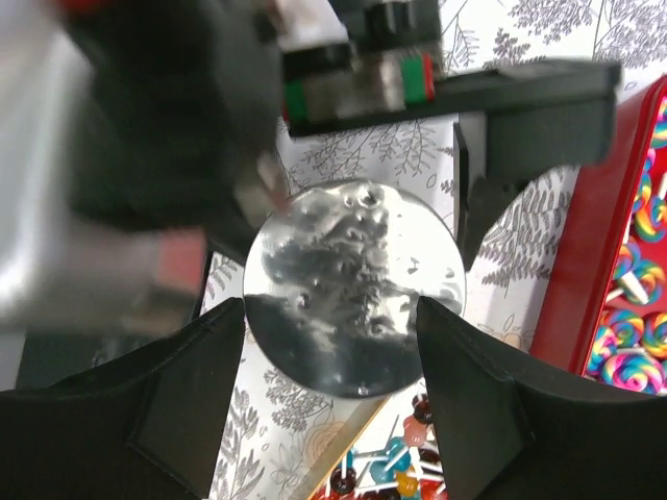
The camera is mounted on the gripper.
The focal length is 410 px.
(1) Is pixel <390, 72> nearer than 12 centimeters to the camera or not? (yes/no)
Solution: yes
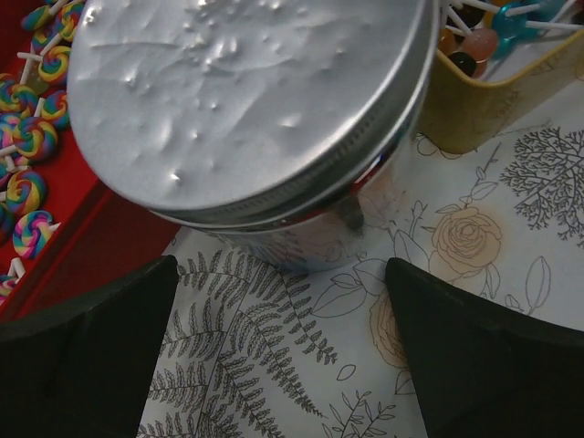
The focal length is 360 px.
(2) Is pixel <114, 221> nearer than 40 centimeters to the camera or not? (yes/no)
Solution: yes
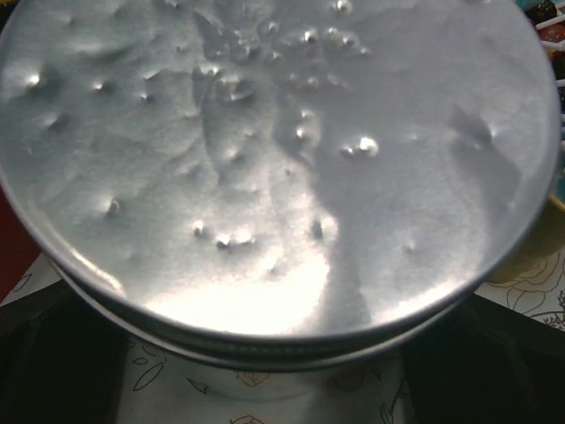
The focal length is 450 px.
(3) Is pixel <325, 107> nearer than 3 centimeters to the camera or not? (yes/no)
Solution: no
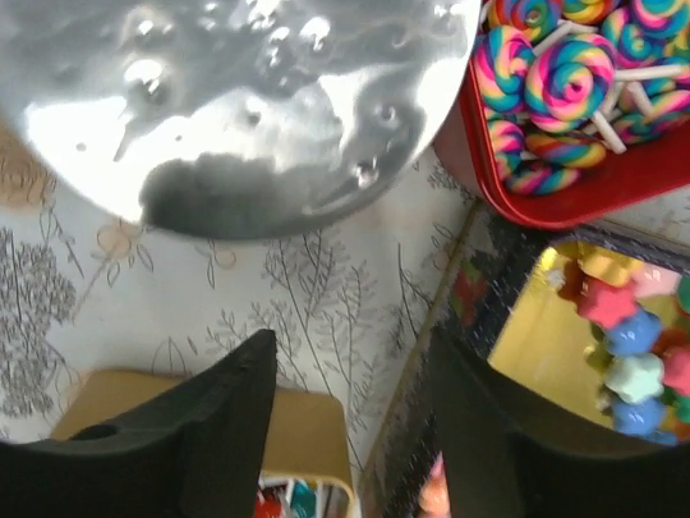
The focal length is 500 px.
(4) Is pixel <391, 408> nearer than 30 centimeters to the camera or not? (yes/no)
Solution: yes
